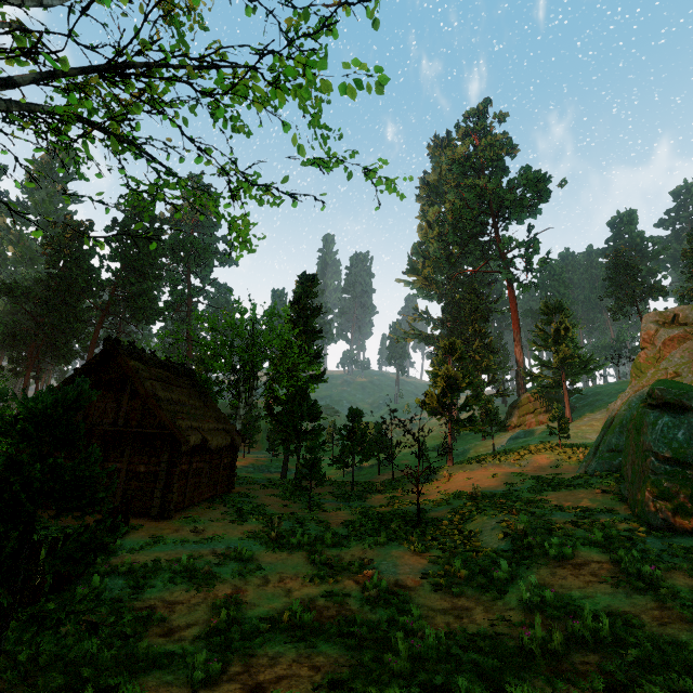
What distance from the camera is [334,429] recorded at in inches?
2340

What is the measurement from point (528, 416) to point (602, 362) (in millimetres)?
38934

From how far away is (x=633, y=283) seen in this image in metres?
59.2

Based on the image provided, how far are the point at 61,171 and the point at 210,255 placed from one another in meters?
62.6

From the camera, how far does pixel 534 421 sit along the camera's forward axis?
51.3 meters

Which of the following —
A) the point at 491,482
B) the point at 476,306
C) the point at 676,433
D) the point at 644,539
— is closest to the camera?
the point at 644,539

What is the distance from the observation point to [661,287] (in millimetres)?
57906

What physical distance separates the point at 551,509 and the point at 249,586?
12465 mm

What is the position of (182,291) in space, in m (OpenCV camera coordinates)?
(-29.46, -9.82, 62.22)

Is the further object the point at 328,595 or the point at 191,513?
the point at 191,513

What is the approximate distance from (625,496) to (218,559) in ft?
54.3

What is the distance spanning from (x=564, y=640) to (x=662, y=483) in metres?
9.42

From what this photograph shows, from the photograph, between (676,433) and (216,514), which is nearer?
(676,433)

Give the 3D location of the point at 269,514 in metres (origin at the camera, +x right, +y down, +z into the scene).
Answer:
(-3.75, 8.15, 16.78)

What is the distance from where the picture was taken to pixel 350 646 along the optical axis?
643cm

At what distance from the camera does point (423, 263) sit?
74875mm

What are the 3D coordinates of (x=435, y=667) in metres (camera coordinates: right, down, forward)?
(1.33, 4.78, 5.16)

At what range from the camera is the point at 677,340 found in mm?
24344

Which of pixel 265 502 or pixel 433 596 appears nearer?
pixel 433 596

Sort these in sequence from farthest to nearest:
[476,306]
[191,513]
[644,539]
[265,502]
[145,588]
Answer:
[476,306], [265,502], [191,513], [644,539], [145,588]

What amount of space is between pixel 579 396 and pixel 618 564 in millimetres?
57470

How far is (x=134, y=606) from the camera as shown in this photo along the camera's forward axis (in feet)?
25.5

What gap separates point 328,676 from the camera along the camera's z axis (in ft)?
16.2
